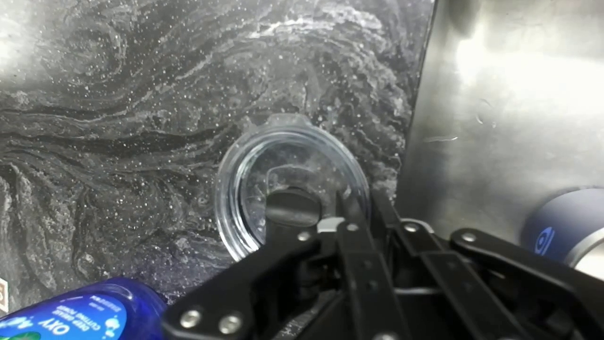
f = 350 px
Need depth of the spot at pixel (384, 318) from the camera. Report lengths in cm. 7.4cm
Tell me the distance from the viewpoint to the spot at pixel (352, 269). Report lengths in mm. 95mm
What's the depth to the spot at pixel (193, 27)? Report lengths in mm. 213mm
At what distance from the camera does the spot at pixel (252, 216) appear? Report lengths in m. 0.219m
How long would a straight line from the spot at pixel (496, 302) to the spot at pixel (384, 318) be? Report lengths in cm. 2.8cm
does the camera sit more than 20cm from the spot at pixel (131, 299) Yes
